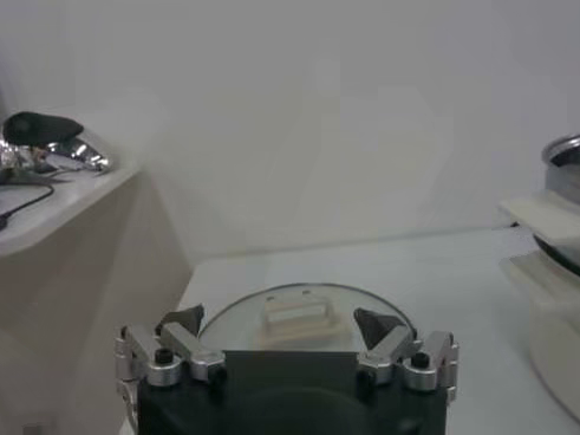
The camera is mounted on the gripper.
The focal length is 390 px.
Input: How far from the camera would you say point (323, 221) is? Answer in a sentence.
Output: The depth of point (323, 221) is 71.6 centimeters.
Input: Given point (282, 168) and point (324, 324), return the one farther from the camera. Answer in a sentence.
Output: Comparing how far point (282, 168) and point (324, 324) are from the camera, the farther is point (282, 168).
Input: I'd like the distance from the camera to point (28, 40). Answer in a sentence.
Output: The distance between the lens and point (28, 40) is 61.1 centimeters.
